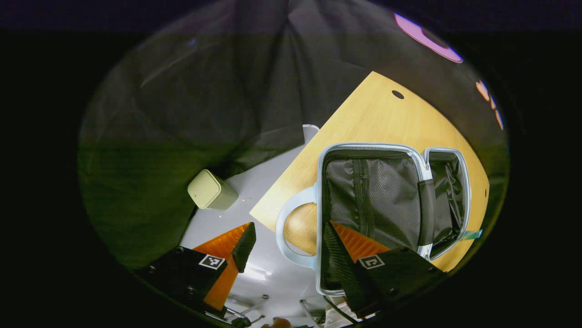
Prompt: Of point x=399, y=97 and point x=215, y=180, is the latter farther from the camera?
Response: yes

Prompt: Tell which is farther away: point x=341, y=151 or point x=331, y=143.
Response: point x=331, y=143

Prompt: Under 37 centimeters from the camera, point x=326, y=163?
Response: yes

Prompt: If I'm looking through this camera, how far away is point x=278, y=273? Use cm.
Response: 71.3

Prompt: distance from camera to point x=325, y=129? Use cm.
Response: 30.8

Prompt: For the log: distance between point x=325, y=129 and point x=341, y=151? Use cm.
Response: 9.7

